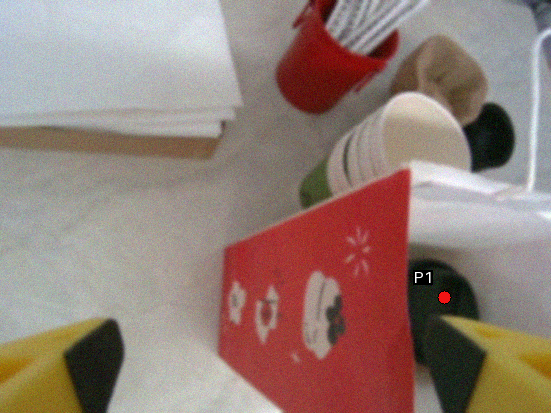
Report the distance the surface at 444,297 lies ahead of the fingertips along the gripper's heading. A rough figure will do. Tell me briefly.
Roughly 15 centimetres.

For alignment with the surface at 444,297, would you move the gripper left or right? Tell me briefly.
Right.

